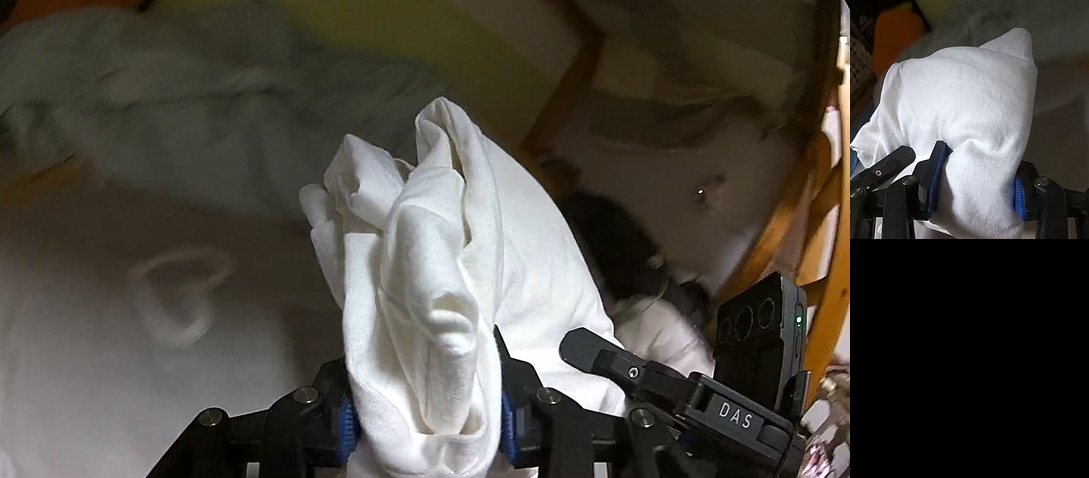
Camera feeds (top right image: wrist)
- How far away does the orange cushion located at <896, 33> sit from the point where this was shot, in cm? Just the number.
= 90.2
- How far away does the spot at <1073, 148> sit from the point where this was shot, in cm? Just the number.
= 23.3
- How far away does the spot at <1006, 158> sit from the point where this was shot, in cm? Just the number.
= 9.3
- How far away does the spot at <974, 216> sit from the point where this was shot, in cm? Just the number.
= 8.2
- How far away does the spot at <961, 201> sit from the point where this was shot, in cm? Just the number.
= 8.5
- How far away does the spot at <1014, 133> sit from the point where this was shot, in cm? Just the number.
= 9.8
